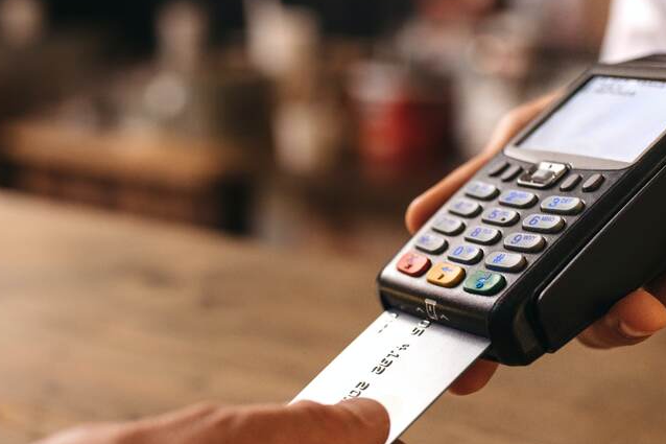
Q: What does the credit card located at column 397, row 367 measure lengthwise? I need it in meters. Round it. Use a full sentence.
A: From one end to the other, the credit card located at column 397, row 367 is roughly 0.09 meters.
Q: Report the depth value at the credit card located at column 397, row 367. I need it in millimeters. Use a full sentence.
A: From the lens, the credit card located at column 397, row 367 is about 742 millimeters away.
